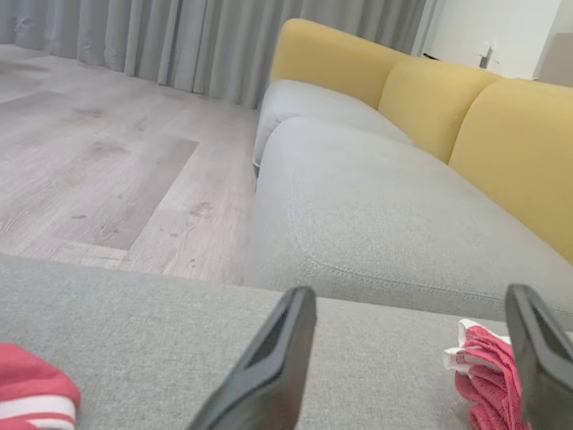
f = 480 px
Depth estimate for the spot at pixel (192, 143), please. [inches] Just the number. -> 90.2
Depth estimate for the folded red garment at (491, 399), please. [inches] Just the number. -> 10.1
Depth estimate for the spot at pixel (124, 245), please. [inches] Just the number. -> 48.5
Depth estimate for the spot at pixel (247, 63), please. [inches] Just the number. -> 138.8
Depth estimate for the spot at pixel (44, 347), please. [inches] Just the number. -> 11.0
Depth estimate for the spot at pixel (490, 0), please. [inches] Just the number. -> 90.2
